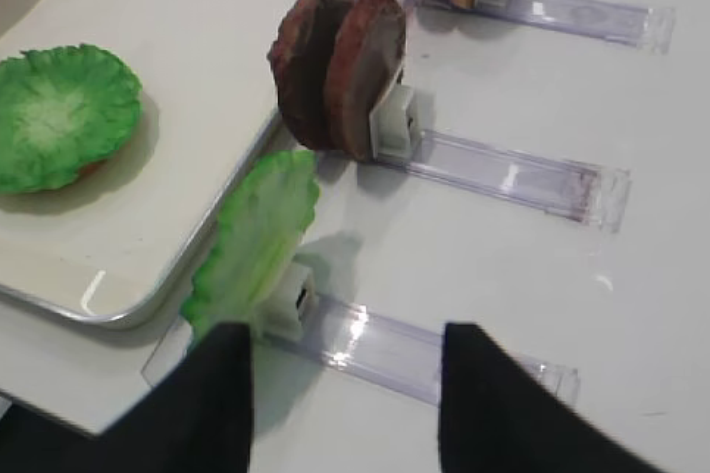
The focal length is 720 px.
How far do the arm's fingertips sit from the paler green leaf at x=255, y=244?
(A) 17.7 cm (B) 9.0 cm
Answer: (A)
